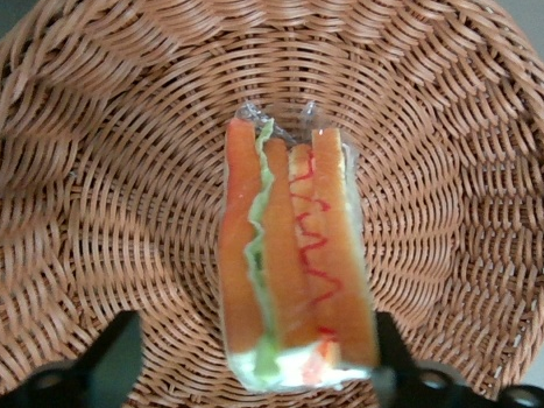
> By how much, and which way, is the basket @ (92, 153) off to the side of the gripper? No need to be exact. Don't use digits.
three inches to the left
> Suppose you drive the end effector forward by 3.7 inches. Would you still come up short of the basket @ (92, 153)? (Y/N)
N
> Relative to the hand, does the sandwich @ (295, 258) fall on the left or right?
right
